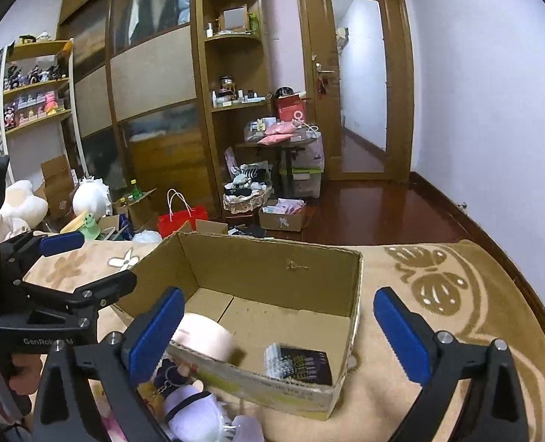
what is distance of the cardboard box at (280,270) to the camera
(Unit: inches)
10.5 in

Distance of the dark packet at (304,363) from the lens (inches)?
7.9 in

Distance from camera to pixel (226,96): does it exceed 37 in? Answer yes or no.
yes

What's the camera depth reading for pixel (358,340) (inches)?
9.3 in

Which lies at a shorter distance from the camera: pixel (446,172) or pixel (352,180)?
pixel (446,172)

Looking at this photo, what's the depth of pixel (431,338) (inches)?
2.4 in

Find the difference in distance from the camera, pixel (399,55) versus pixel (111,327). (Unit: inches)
40.3 in

